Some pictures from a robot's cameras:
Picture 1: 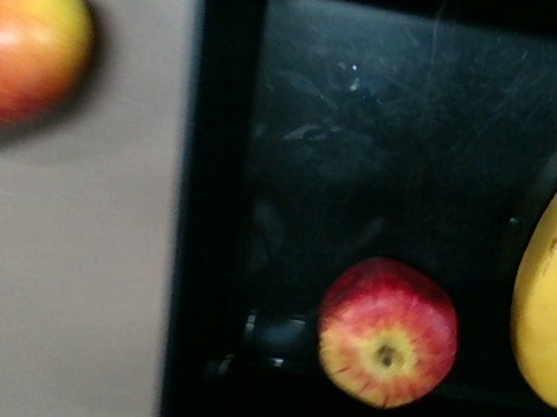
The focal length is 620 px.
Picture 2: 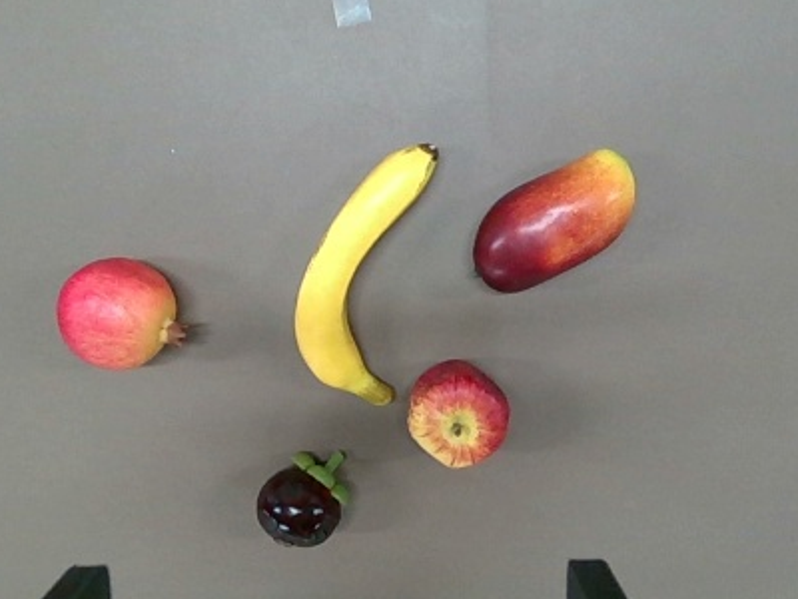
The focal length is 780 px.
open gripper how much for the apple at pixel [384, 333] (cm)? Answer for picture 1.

around 7.1 cm

